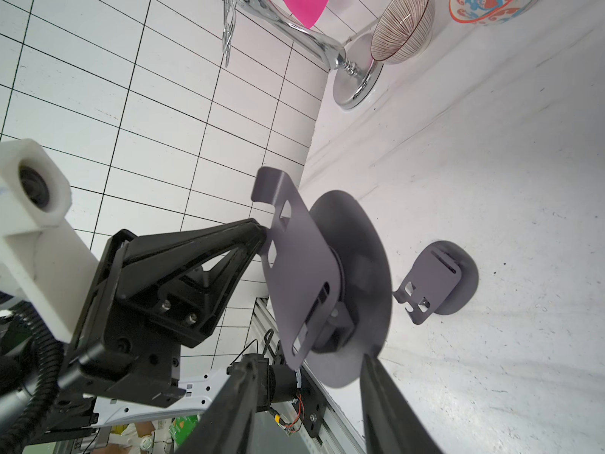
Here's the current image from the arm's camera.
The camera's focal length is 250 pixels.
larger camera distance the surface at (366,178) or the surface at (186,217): the surface at (186,217)
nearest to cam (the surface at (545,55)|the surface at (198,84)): the surface at (545,55)
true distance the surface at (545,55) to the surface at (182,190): 69.7 cm
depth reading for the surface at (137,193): 61.3 cm
